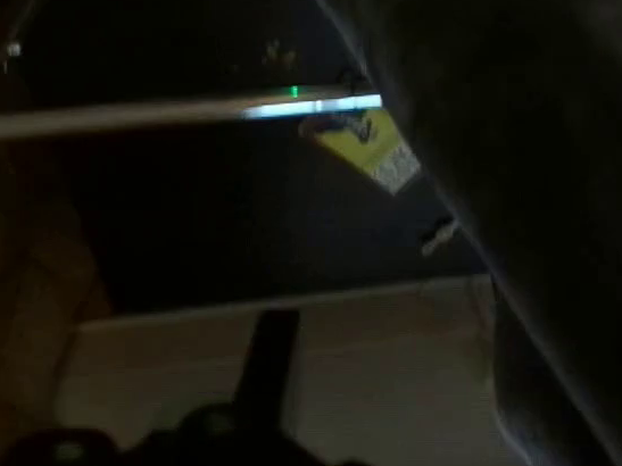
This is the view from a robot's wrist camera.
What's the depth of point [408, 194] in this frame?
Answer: About 1.226 m
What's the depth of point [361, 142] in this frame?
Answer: About 1.169 m
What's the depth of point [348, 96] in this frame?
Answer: About 0.645 m
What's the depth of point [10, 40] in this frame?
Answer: About 0.760 m
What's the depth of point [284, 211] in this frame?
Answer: About 1.242 m
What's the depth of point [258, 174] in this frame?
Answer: About 1.200 m
